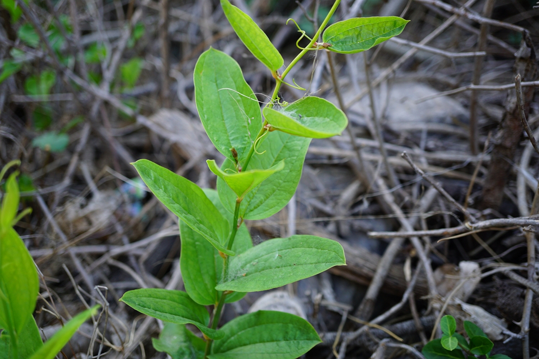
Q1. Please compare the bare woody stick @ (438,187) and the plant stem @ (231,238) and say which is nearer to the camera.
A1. The plant stem

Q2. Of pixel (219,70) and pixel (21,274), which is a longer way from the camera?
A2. Pixel (219,70)

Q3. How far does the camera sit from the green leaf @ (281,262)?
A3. 20.7 cm

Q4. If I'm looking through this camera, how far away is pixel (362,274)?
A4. 32.2 cm

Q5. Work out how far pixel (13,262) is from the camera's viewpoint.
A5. 16.6 cm

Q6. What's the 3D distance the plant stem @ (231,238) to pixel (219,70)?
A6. 9.5 cm

